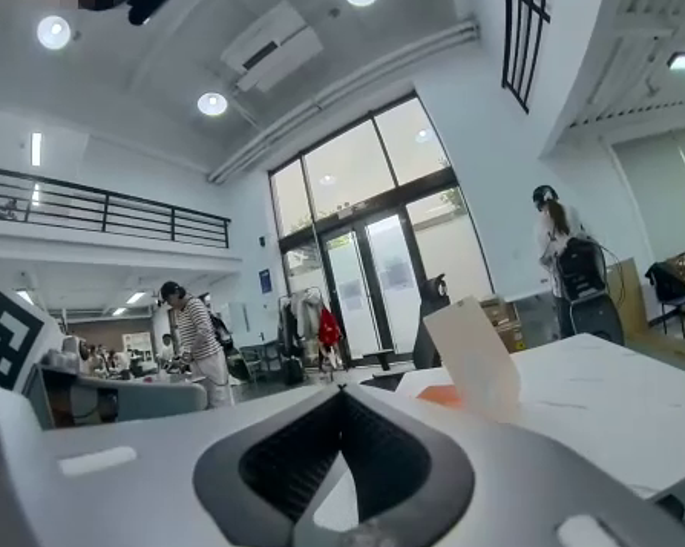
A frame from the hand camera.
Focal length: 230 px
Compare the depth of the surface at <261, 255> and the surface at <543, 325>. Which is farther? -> The surface at <261, 255>.
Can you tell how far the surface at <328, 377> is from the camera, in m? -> 3.46 m.
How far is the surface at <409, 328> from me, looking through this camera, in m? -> 3.44 m.
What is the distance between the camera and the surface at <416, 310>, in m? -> 3.40 m.
